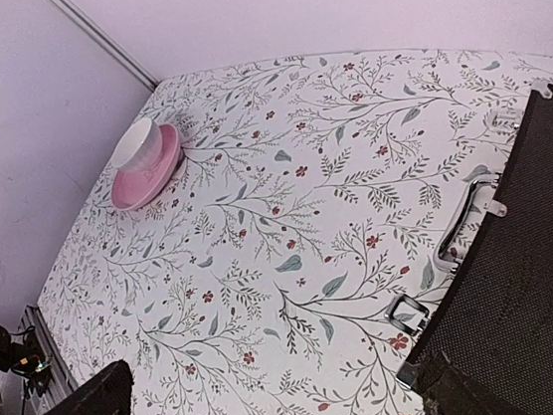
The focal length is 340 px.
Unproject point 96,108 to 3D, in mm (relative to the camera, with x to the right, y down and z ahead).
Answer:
(-490, -270, 813)

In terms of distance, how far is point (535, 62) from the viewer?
0.31m

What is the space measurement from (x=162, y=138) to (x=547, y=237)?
25.32 inches

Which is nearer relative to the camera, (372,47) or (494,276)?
(494,276)

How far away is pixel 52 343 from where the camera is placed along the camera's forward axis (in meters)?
0.58

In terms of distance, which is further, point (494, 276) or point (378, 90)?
point (378, 90)

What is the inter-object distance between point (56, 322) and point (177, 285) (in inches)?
15.79

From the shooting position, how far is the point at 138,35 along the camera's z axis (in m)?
0.71

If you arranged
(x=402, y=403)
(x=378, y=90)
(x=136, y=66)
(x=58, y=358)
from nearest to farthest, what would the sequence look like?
(x=402, y=403)
(x=378, y=90)
(x=58, y=358)
(x=136, y=66)

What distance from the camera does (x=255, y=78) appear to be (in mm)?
607

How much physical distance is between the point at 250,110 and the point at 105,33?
0.54 metres

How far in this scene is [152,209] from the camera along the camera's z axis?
581 millimetres

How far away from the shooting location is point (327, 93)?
47.9 centimetres

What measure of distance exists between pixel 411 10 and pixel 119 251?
2.016 feet

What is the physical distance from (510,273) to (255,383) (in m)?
0.27

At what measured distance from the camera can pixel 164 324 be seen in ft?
1.43

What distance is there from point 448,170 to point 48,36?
91.7 centimetres

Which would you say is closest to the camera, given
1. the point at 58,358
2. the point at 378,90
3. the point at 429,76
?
the point at 429,76

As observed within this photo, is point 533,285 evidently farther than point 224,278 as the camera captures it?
No

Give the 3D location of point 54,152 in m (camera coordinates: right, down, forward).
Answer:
(-0.579, -0.144, 0.748)

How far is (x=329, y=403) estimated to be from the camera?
0.913 feet

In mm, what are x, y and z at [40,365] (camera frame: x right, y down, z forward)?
(-502, 337, 546)

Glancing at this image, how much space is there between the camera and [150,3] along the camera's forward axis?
1.881 ft
